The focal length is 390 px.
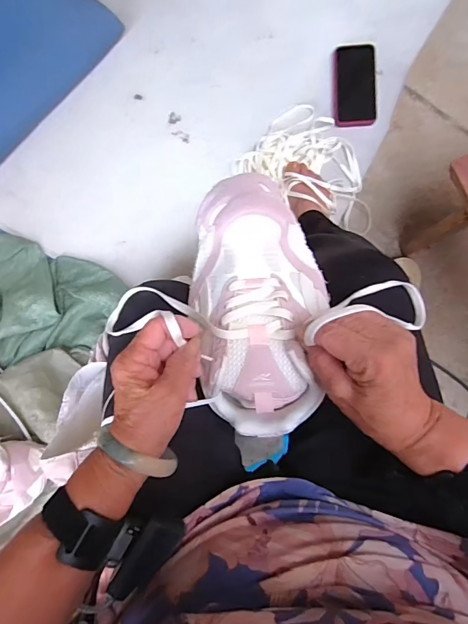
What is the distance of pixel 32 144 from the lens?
83.2 centimetres

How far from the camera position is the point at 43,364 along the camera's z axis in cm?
72.5

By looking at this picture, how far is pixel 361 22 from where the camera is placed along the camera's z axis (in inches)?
32.46

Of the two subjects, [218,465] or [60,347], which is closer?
[218,465]

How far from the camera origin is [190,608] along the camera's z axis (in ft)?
0.891

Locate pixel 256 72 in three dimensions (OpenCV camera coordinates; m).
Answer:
(0.043, -0.503, 0.849)

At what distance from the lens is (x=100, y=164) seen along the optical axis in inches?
33.18

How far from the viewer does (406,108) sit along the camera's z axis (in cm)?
80.3

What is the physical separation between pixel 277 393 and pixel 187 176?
0.615 m

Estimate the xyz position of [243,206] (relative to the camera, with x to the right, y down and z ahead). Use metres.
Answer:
(0.007, -0.094, 0.356)

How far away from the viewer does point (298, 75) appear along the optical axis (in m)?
0.840

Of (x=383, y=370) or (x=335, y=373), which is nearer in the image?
(x=383, y=370)

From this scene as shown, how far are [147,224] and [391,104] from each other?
1.767 ft

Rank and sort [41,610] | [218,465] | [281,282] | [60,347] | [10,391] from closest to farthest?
[41,610], [281,282], [218,465], [10,391], [60,347]

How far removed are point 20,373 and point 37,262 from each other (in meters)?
0.246

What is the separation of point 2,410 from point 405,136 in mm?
954

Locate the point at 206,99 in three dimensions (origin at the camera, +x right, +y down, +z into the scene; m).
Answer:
(-0.062, -0.445, 0.837)

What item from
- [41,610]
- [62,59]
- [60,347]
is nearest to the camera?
[41,610]

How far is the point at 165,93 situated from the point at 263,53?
0.736 ft

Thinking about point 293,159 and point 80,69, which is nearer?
point 293,159

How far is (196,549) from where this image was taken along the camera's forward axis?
1.035 ft

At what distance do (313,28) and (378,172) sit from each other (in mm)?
338

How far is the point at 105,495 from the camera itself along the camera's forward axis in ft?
0.876
